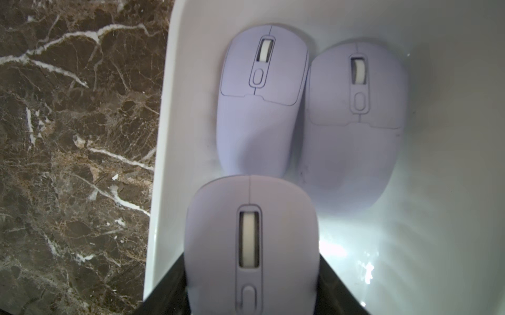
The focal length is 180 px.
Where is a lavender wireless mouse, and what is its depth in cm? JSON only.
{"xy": [265, 66], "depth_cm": 11.0}
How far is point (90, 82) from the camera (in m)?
0.18
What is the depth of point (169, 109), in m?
0.09
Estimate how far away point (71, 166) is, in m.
0.19
